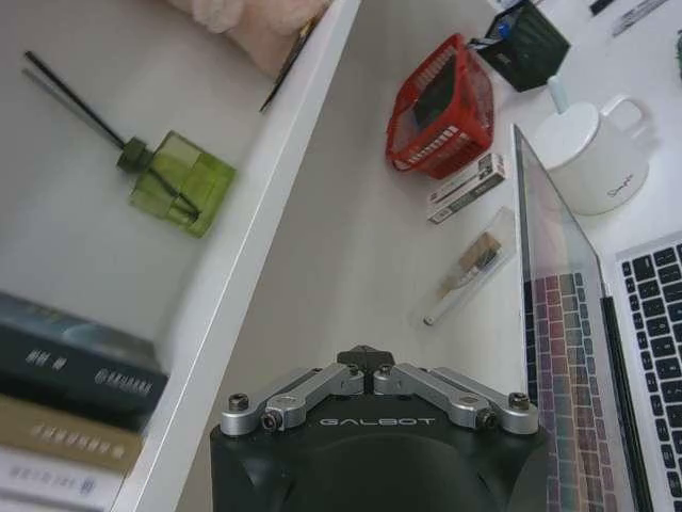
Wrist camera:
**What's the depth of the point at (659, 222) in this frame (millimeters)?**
Roughly 376 millimetres

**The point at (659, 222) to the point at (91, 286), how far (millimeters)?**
Roughly 514 millimetres

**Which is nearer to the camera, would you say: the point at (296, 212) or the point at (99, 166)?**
The point at (99, 166)

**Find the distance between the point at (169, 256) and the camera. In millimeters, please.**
Roughly 414 millimetres

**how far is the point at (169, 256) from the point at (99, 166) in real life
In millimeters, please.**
Roughly 109 millimetres

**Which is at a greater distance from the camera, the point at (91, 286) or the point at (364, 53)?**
The point at (364, 53)

